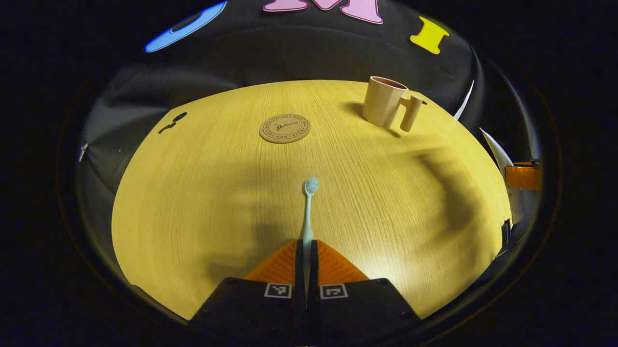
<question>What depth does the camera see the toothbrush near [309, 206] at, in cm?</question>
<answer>16.4cm.</answer>
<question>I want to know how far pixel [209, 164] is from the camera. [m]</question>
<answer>0.202m.</answer>
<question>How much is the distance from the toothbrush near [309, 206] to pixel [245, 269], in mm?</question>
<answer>105mm.</answer>
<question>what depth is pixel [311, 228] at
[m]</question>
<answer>0.149m.</answer>
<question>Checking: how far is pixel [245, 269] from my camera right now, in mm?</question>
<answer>121mm.</answer>
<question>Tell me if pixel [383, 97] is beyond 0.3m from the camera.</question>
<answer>No.</answer>
